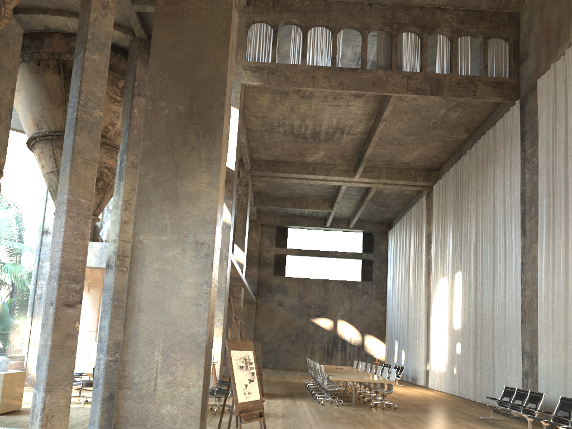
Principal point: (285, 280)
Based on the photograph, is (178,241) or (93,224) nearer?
(178,241)

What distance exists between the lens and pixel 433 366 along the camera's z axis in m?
19.7

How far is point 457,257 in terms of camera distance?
1787cm

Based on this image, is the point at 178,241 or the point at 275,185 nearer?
the point at 178,241

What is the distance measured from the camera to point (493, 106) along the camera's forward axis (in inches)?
614

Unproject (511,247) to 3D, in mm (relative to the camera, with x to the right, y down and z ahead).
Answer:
(6285, -938, 13656)

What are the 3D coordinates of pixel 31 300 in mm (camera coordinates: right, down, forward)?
(-21853, 1707, 42070)

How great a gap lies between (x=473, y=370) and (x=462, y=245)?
14.5 feet

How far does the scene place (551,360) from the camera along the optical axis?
11212mm

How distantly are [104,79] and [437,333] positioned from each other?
1634 cm

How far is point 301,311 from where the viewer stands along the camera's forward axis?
30.0m

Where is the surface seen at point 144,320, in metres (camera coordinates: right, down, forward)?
(-1.81, 0.51, 6.30)

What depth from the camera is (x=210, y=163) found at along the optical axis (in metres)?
6.57

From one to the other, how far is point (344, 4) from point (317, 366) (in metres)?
10.6

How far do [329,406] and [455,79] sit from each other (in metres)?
9.89

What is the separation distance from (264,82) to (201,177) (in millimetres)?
8624

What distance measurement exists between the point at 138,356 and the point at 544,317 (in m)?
9.65

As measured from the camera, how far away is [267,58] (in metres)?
14.5

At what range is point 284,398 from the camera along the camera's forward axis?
13.8 m

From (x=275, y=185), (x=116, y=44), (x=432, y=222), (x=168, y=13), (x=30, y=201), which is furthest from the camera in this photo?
(x=30, y=201)

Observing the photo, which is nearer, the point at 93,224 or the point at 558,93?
the point at 558,93

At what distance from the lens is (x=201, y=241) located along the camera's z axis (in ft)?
21.1

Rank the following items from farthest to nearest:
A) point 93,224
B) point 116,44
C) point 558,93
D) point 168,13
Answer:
1. point 93,224
2. point 558,93
3. point 116,44
4. point 168,13
